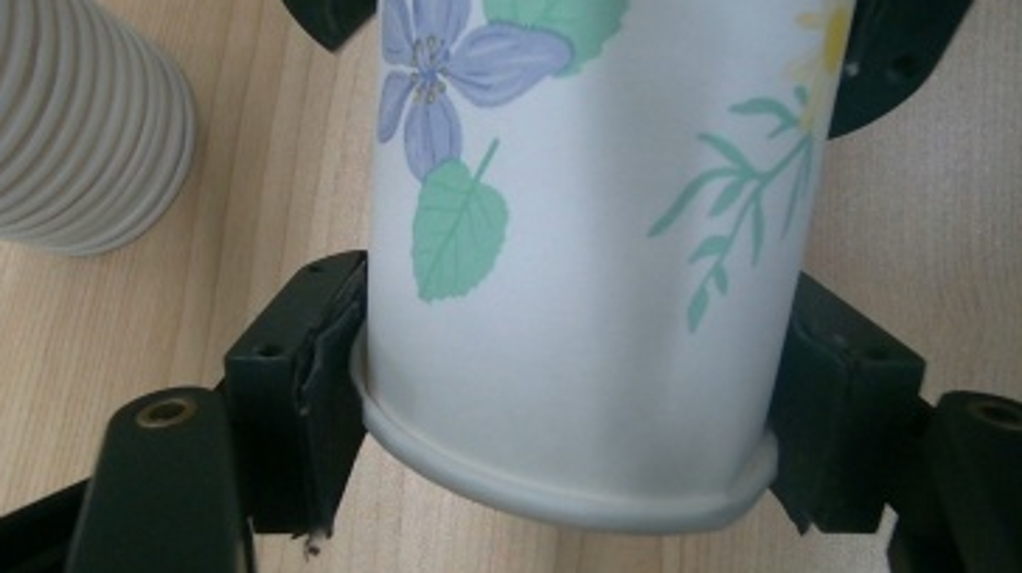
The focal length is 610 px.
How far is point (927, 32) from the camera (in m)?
0.065
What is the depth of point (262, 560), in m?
0.163
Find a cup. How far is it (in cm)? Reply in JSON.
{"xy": [588, 251], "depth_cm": 5.8}
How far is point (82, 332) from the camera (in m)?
0.183
